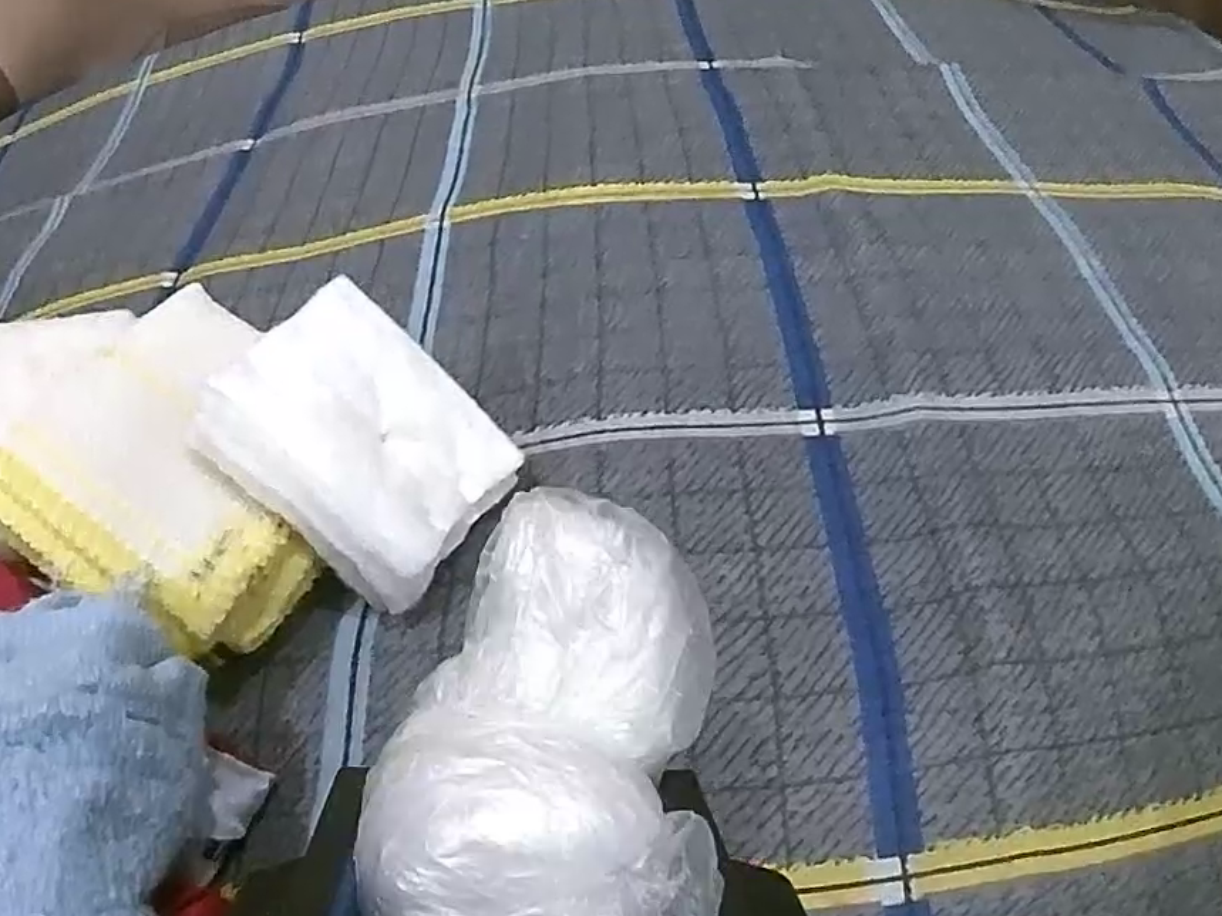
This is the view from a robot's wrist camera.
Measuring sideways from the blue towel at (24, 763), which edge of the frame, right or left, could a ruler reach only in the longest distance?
right
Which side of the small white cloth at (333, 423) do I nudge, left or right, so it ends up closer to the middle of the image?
left
